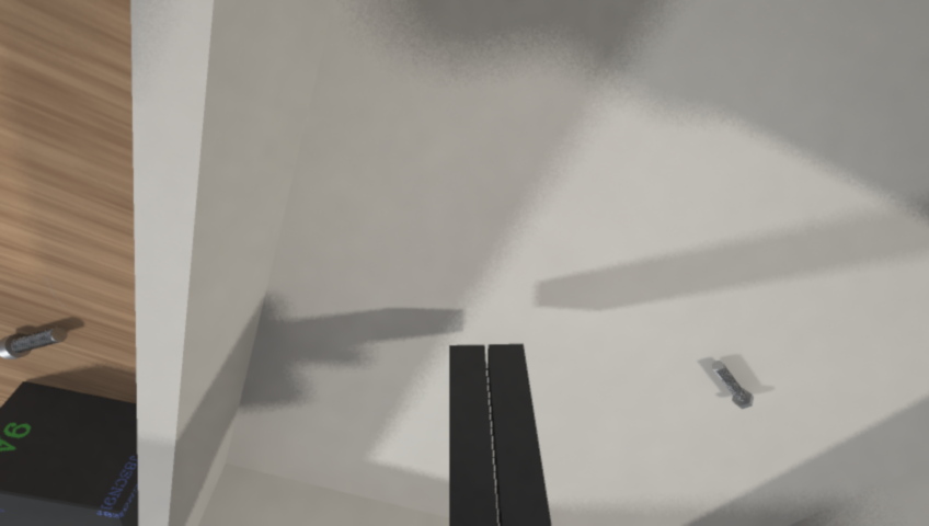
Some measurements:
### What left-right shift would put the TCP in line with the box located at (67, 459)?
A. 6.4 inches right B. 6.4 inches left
B

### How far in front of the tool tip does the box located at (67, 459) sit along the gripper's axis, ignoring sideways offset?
0.3 inches

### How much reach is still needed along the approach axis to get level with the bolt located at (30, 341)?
1.1 inches

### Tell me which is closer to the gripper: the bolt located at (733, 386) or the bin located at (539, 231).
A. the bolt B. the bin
B

